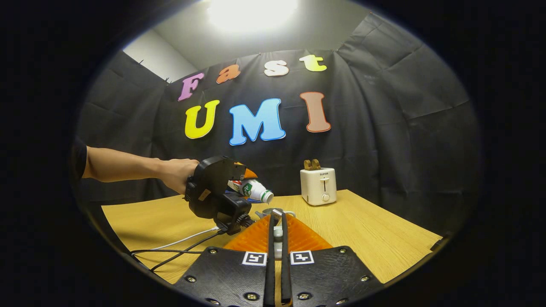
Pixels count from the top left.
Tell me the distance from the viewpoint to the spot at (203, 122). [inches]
33.6 in
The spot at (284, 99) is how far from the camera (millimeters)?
819 mm
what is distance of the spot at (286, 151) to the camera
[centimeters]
78.8 cm
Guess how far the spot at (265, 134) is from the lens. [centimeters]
80.2 cm
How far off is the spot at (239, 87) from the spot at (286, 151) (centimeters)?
66.5 cm
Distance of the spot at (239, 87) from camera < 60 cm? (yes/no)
no
